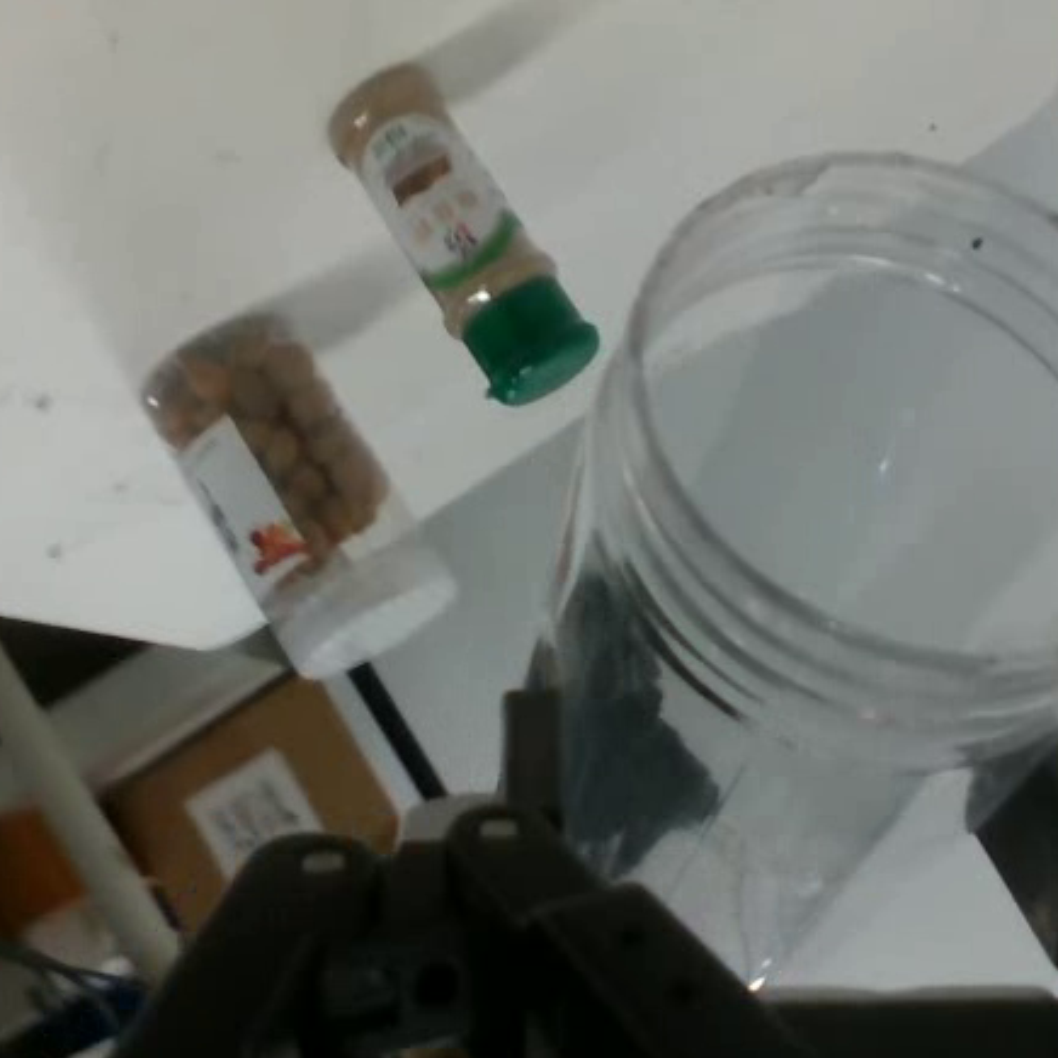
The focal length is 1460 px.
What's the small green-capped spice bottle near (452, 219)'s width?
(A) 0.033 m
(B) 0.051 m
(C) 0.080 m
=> A
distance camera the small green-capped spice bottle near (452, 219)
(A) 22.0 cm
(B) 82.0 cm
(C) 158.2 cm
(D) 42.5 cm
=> D
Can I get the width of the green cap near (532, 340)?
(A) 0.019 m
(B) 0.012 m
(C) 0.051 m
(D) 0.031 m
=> D
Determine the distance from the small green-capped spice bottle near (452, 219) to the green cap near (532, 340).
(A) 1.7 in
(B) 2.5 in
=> A
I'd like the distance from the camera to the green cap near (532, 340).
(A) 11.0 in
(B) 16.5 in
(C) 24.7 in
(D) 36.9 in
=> B
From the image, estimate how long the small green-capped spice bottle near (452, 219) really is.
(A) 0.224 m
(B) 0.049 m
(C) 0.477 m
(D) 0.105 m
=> D
